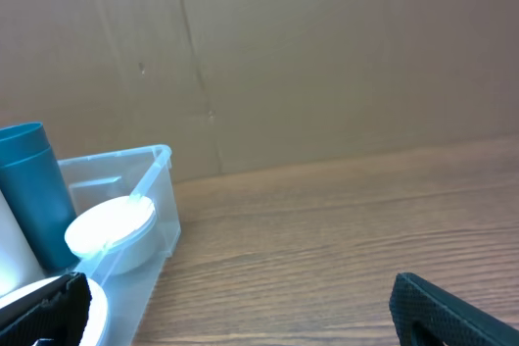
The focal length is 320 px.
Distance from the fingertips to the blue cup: 15.7 in.
